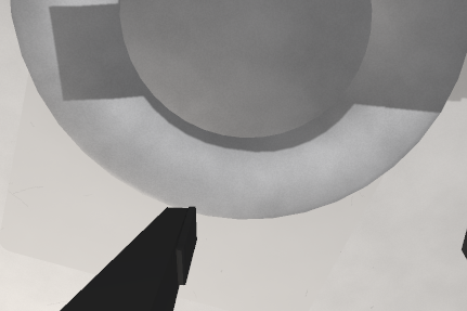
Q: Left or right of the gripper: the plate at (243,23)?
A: Left.
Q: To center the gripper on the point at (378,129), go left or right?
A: Right.
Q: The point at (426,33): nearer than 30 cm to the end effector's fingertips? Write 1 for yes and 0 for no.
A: 1
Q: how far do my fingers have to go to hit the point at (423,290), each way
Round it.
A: 8 cm to the right; 14 cm down; 12 cm forward.
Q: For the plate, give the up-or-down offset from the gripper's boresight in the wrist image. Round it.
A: 4 cm up.
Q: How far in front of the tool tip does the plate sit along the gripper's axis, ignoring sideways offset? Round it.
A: Around 11 cm.
